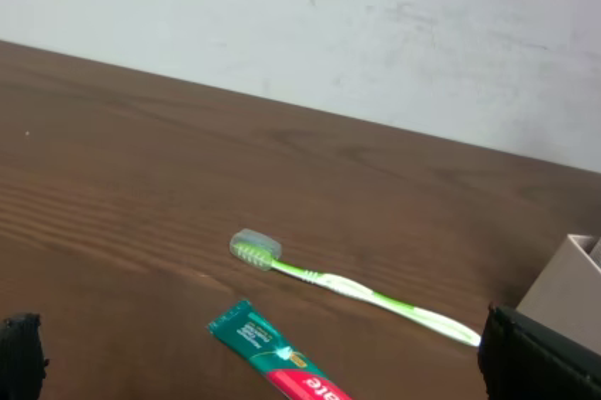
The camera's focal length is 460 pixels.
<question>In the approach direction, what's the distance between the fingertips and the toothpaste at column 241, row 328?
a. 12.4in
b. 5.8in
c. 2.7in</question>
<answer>b</answer>
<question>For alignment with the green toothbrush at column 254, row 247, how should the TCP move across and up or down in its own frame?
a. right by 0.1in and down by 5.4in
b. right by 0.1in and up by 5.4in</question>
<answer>a</answer>
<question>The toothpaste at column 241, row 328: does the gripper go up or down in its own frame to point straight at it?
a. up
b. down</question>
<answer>b</answer>
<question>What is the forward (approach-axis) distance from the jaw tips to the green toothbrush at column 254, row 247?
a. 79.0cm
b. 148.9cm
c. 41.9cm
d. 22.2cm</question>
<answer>d</answer>
